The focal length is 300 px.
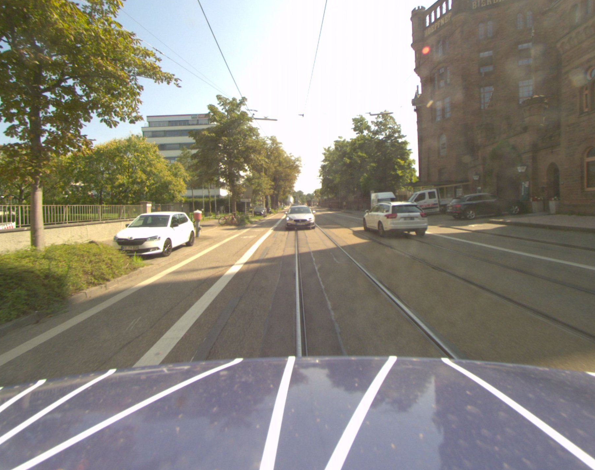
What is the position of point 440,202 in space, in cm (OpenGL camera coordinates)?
(1257, 300, -2649)

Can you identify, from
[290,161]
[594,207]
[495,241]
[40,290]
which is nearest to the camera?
[40,290]

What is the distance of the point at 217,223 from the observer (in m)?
26.8

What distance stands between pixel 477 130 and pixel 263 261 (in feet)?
85.2

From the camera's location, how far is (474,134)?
28.8 m

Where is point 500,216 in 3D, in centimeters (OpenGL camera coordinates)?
(1359, 133, -2032)

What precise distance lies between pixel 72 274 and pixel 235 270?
344 centimetres

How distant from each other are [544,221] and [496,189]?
11.2m

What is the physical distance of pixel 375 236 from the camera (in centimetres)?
1369

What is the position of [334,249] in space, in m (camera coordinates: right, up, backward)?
(1.23, -0.48, -10.38)

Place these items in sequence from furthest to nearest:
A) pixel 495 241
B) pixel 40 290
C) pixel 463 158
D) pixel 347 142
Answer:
pixel 347 142 → pixel 463 158 → pixel 495 241 → pixel 40 290

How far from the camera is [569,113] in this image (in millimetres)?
15956

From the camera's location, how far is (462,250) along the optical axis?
964cm

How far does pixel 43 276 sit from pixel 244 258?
16.5 ft

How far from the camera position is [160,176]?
2519 centimetres

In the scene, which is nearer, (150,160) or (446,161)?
(150,160)

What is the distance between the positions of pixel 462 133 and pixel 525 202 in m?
12.1

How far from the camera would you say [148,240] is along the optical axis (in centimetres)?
930

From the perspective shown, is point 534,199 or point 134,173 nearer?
point 534,199

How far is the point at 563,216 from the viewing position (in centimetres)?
1638

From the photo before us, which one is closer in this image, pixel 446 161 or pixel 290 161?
pixel 446 161

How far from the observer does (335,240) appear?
1292cm

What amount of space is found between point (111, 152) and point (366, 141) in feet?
154
